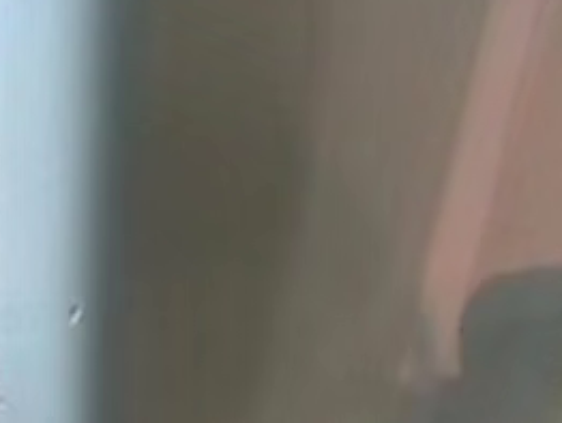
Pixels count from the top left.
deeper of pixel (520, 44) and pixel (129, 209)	Pixel (520, 44)
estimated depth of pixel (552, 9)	10.4 cm
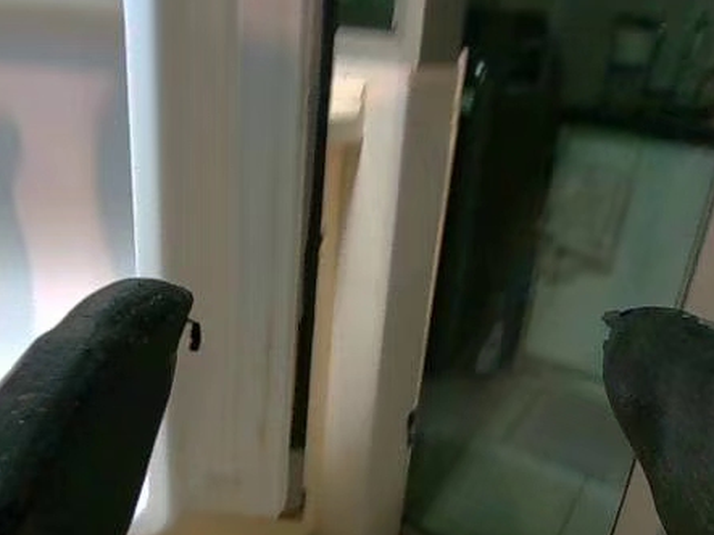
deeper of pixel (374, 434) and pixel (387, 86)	Pixel (374, 434)
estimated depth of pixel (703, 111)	82.6 cm
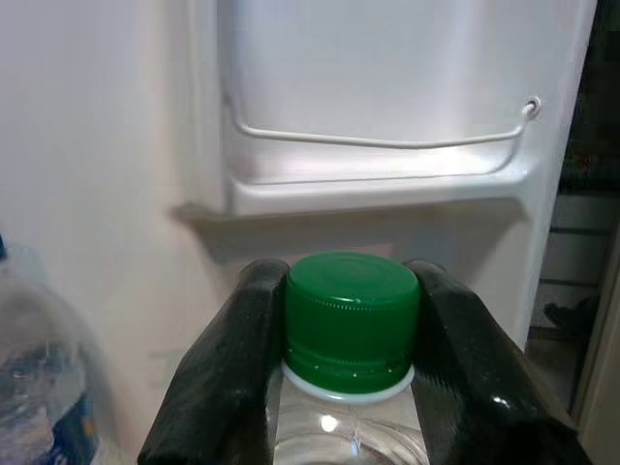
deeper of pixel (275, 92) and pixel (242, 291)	Pixel (275, 92)
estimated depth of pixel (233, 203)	19.8 cm
